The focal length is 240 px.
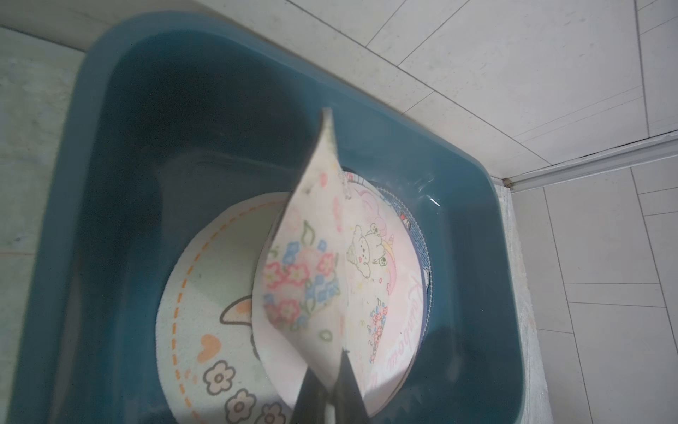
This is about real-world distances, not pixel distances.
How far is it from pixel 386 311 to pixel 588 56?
0.28 m

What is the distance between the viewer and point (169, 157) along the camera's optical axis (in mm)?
149

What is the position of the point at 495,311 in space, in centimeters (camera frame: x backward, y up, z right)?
(-26.1, -9.7, 18.0)

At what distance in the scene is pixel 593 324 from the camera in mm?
470

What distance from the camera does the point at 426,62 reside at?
0.20 meters

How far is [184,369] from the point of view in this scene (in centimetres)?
13.5

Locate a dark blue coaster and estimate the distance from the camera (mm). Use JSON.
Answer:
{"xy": [425, 264], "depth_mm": 279}

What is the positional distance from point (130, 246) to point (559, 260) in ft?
2.35

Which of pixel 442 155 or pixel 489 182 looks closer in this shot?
pixel 442 155

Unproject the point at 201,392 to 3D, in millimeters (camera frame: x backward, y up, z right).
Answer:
(-137, -94, -75)

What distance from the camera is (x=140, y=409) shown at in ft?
0.41

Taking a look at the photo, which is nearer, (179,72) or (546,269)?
(179,72)

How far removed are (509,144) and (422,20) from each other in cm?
29.7

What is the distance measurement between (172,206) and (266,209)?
59mm

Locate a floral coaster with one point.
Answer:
[312, 264]

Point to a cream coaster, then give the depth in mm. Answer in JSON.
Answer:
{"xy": [206, 293], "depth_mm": 147}

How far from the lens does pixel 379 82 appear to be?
0.21 metres

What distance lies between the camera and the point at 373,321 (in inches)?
7.65

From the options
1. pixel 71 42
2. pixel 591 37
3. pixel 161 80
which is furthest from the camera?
pixel 591 37

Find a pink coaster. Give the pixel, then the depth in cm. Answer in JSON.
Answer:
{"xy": [373, 257], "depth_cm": 20.6}

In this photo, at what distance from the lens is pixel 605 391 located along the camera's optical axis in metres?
0.45
